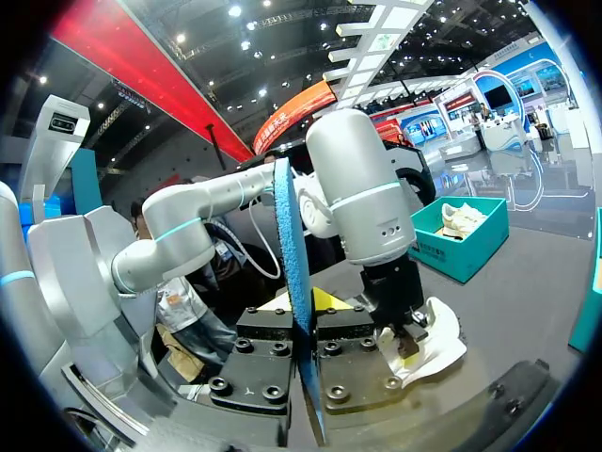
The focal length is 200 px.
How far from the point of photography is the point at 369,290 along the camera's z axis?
0.23 meters

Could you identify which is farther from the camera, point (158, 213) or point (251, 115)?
point (251, 115)

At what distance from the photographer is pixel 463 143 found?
448.8 cm

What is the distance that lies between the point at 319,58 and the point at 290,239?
6.91 meters

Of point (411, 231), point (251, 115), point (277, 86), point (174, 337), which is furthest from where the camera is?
point (251, 115)

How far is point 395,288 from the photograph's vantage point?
20.9cm

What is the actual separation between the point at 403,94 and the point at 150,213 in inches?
345.66

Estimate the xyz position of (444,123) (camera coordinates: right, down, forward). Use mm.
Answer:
(4984, -3337, 5295)

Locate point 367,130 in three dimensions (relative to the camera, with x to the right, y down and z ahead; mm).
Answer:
(75, -105, 218)

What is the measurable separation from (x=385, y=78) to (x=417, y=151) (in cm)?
536.7

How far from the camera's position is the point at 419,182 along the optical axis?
9.229ft

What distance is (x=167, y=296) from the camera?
1.02 metres

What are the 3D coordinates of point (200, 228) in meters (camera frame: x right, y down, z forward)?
(-0.217, 0.023, 0.374)

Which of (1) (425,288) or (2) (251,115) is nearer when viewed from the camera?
(1) (425,288)

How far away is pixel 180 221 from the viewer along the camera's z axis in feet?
1.10

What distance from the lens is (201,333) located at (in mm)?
1122

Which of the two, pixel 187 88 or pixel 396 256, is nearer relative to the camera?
pixel 396 256

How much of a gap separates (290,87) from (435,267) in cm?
710.8

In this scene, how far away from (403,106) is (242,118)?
6.06 metres

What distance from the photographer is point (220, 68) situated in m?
4.01

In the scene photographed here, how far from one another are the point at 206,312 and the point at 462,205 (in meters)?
1.67

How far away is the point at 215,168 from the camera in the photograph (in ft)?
19.03

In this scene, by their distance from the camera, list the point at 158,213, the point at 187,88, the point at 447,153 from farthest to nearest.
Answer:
the point at 447,153 > the point at 187,88 > the point at 158,213
